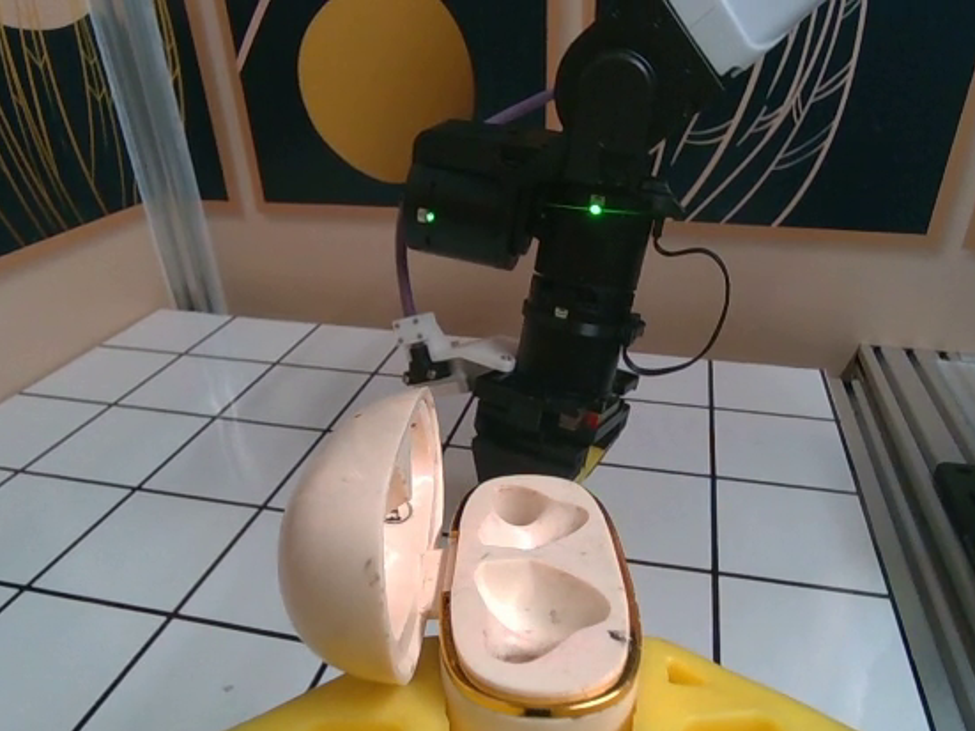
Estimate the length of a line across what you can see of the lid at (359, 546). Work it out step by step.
Real span ~ 3.3 cm
Endpoints: (347, 671), (374, 403)
Span in pixels = sqrt((374 - 347)**2 + (671 - 403)**2) = 269 px
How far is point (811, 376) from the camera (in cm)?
63.1
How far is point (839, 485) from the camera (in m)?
0.494
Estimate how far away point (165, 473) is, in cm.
51.2
